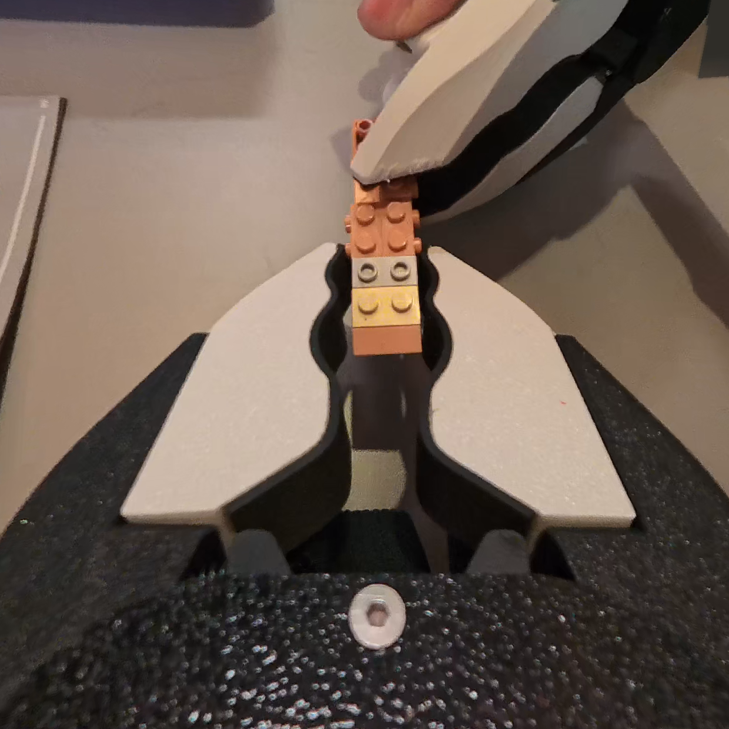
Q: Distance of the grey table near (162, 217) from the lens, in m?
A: 0.181
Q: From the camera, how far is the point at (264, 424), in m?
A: 0.077
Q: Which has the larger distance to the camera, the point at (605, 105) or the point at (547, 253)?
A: point at (547, 253)
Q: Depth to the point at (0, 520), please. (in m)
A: 0.148
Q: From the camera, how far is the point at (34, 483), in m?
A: 0.151
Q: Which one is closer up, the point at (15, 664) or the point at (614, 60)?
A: point at (15, 664)
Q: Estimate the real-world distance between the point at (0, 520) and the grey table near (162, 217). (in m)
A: 0.109
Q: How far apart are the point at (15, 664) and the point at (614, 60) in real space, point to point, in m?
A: 0.191
